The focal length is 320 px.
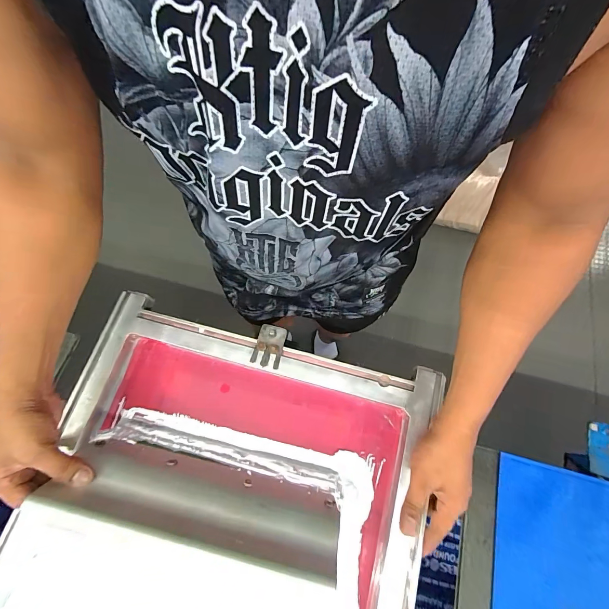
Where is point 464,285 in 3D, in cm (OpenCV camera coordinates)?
(18.1, -2.1, 36.0)

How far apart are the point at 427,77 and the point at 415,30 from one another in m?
0.019

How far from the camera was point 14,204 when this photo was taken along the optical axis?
29.9 cm

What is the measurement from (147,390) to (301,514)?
0.271 m

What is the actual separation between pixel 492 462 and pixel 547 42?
0.460 meters

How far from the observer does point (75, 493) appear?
1.056ft

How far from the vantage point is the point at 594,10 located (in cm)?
12.8

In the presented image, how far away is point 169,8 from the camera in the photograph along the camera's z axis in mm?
152

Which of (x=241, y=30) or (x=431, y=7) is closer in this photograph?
(x=431, y=7)

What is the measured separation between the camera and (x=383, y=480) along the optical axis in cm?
42.0

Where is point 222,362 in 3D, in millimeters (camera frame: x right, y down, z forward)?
(-119, 85, 465)

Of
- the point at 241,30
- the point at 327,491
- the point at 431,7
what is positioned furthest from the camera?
the point at 327,491

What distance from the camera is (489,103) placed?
16.1 centimetres

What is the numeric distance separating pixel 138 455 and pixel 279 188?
34.5 cm

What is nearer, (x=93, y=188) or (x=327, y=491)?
(x=93, y=188)

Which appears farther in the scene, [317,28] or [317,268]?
[317,268]

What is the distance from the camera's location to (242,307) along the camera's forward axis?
56.8 cm

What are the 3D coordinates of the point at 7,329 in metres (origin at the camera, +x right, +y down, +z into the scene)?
(-0.299, 0.025, 0.322)

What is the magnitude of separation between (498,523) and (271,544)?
0.297 meters

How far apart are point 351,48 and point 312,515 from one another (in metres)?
0.397

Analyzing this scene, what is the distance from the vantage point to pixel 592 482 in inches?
16.54

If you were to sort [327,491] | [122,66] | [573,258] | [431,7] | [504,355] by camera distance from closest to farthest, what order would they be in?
[431,7], [122,66], [573,258], [504,355], [327,491]

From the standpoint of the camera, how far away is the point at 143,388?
0.460 m
